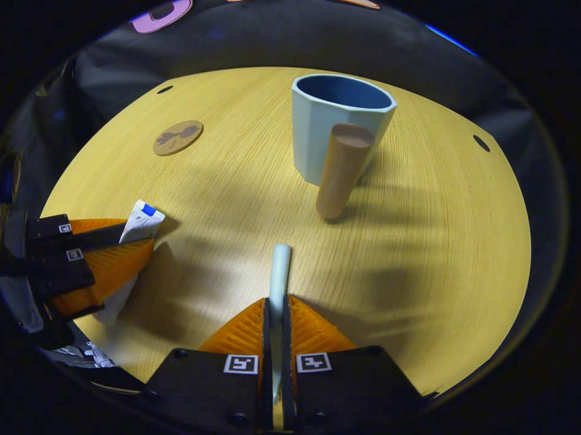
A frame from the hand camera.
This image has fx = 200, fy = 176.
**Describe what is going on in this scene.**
A gripper with orange fingers holds a thin, pale stick-like object over a light wooden table, while a second gripper on the left holds a white object with a blue mark. A pale blue cup with a brown handle stands further back, and a flat brown disc with a dark design lies to its left. Dark material surrounds the table.

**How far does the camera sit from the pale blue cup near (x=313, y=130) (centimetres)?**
I'd say 12.4cm.

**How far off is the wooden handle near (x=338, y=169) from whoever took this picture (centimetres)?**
The wooden handle near (x=338, y=169) sits about 9.8cm away.

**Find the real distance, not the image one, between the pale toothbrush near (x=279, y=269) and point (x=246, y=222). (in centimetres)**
Estimated: 5.7cm.

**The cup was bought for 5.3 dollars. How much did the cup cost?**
5.3 dollars

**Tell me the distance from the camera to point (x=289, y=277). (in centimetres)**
About 14.5cm.

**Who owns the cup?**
Can't tell from the photo.

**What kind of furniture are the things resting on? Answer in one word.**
Table

